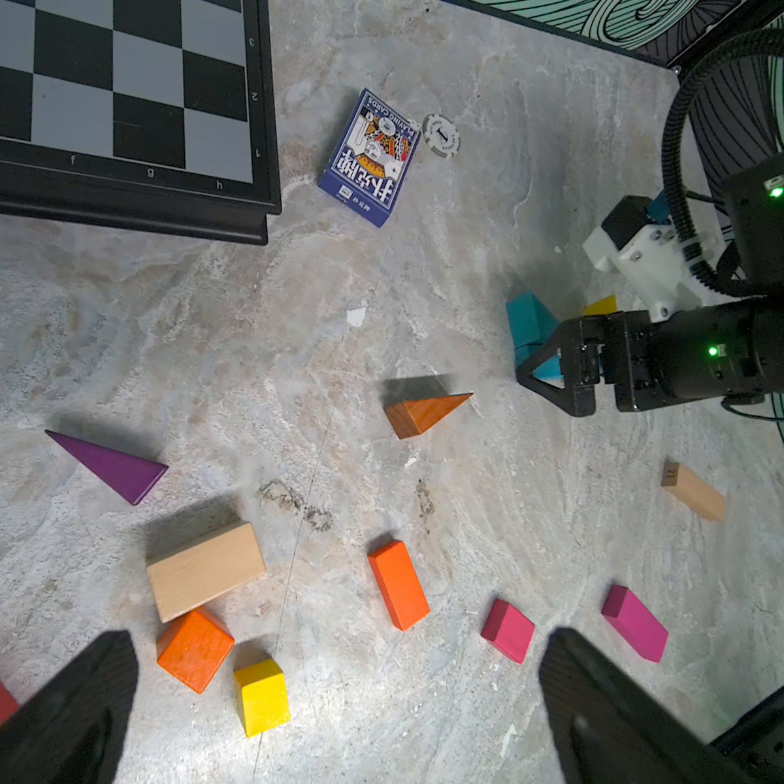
**Question:** Which horizontal direction does the orange cuboid take toward the yellow block near (261, 696) in this image, right or left?
**Answer:** Left.

**Question:** Is the orange cuboid to the left or right of the orange cube near (195, 650) in the image?
**Answer:** Right.

**Question:** Which way across the photo must the yellow block near (261, 696) be dragged so that it reaches the purple wedge? Answer right or left.
**Answer:** Left.

**Question:** Does the orange cube near (195, 650) come in narrower than 10 millimeters? Return a boolean.
**Answer:** False

